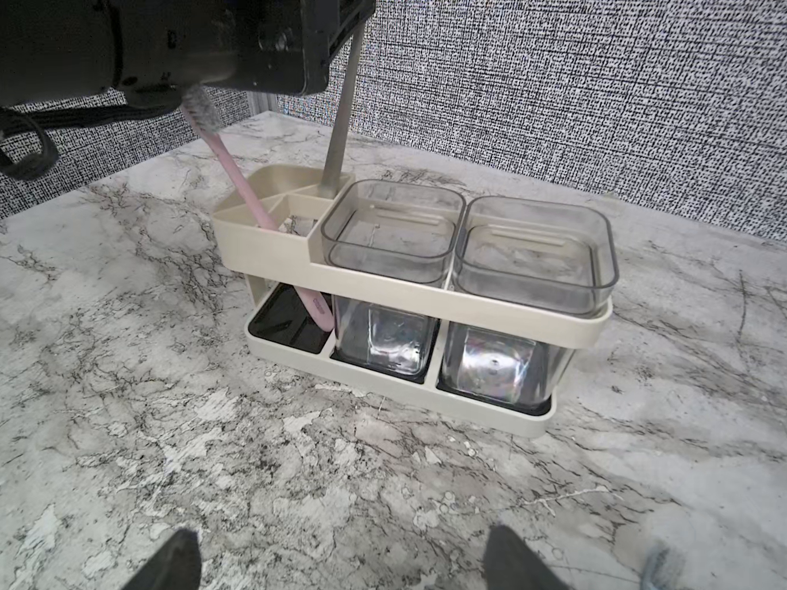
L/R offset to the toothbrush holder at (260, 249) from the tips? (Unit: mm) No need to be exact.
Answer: 51 mm to the left
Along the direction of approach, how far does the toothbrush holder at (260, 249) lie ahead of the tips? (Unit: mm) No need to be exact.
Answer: Approximately 165 mm
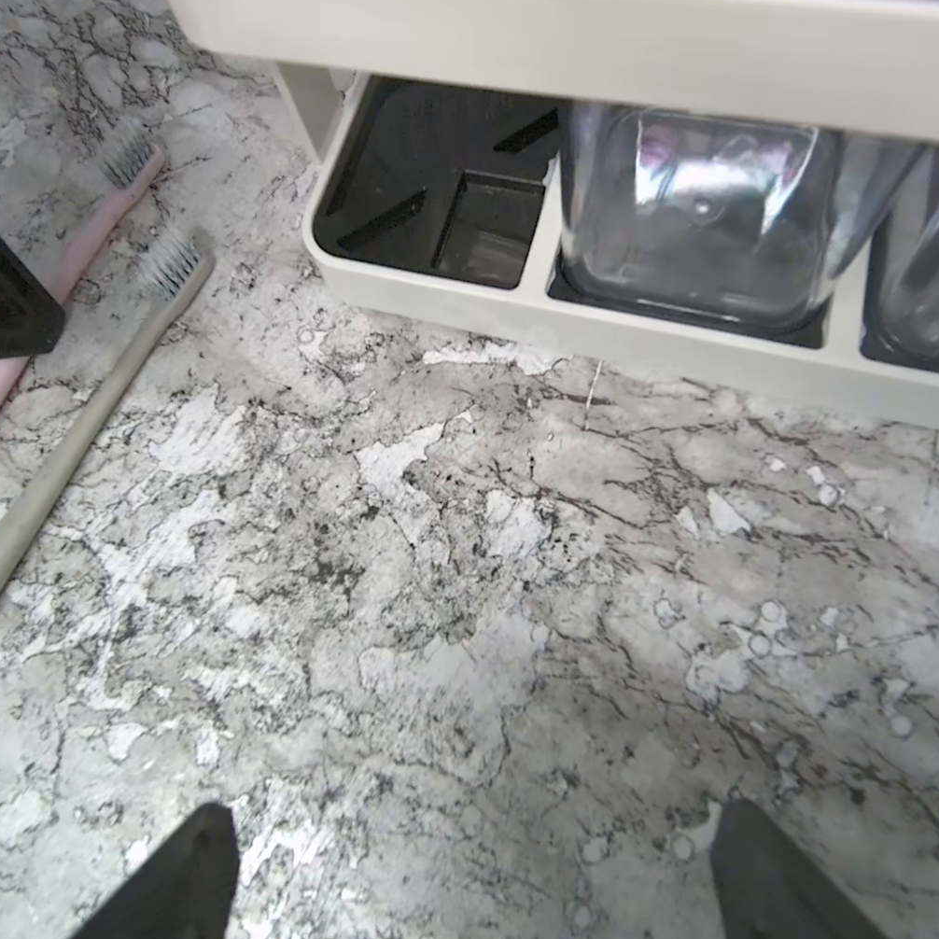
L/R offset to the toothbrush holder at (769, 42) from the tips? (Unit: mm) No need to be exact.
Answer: 40 mm to the right
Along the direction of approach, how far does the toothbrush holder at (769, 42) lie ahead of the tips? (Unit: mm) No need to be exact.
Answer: Approximately 43 mm
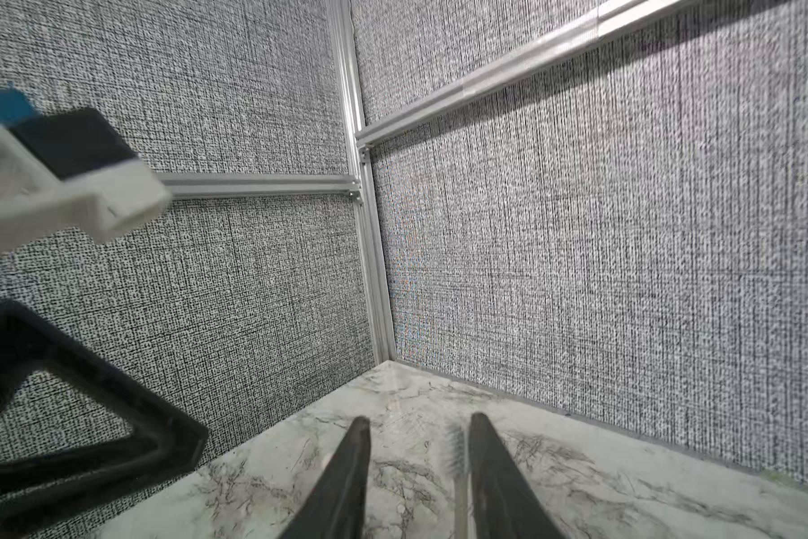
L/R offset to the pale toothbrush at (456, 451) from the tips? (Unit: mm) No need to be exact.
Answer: 48 mm to the right
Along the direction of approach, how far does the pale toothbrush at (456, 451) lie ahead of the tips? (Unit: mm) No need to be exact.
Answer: Approximately 200 mm
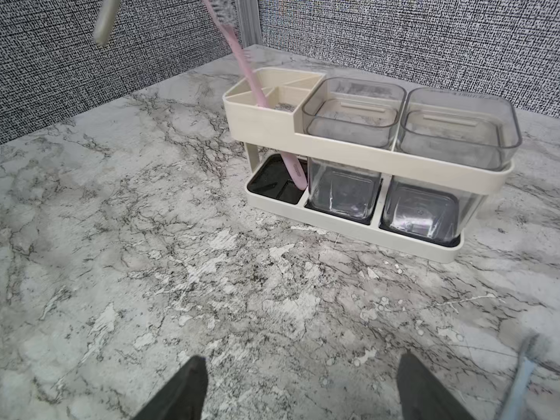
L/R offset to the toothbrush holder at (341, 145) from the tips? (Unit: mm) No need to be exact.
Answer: 29 mm to the right
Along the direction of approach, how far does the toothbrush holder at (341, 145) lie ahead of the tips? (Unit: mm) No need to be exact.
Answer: Approximately 142 mm
